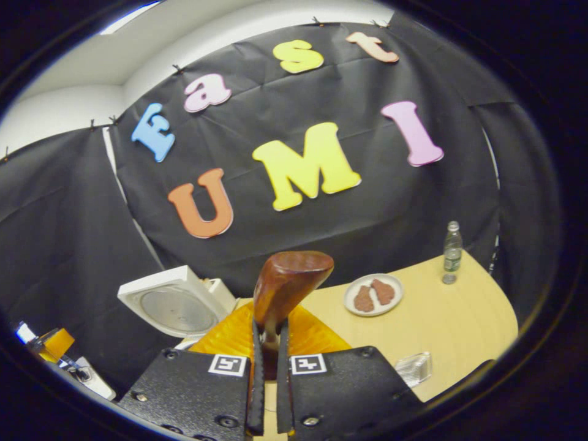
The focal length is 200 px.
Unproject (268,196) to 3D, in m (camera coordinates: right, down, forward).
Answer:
(-0.101, -0.111, 0.785)

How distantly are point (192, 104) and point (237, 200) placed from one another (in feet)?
1.96

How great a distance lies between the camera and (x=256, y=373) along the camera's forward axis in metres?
0.06

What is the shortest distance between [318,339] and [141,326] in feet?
4.28

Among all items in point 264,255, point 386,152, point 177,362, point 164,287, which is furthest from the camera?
point 264,255

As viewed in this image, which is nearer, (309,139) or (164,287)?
(164,287)

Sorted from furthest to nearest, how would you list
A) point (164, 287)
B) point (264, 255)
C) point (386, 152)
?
point (264, 255) > point (386, 152) > point (164, 287)

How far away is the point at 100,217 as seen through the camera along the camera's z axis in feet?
2.14

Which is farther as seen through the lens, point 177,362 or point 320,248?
point 320,248

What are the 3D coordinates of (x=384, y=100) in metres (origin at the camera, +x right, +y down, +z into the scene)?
(0.412, -0.574, 0.624)

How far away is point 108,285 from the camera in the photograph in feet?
2.22

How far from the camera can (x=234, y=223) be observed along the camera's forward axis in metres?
0.82

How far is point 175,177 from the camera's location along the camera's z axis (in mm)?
773

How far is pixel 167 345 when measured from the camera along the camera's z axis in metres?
0.80

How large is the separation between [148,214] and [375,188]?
3.346 feet

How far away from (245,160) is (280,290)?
0.78 metres

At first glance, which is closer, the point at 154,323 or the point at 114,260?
the point at 154,323

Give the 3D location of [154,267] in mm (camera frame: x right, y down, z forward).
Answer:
(-691, 268, 776)

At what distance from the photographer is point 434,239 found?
2.330 feet

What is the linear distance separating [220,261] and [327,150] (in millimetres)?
722

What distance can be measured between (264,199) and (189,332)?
615 mm

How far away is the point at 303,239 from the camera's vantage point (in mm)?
793

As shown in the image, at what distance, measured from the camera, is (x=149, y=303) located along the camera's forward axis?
32.1 centimetres
